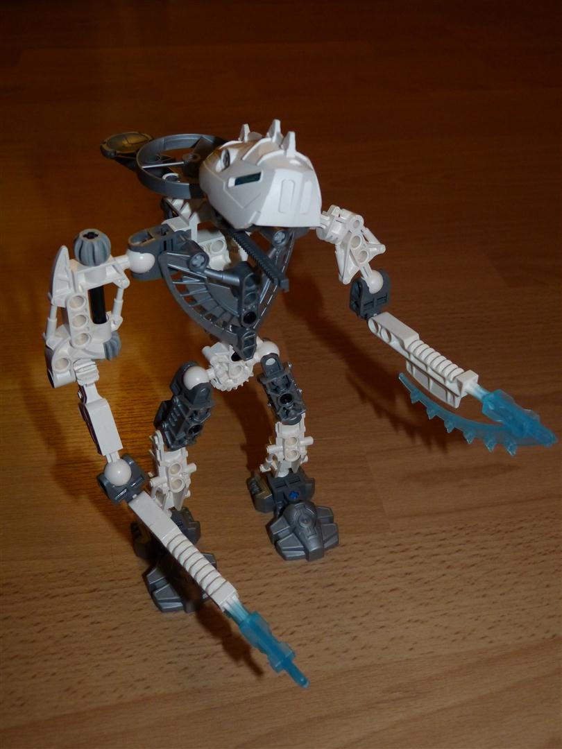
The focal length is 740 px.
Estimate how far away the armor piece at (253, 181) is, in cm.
26.0
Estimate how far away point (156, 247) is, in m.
0.287
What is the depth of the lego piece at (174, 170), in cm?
31.6
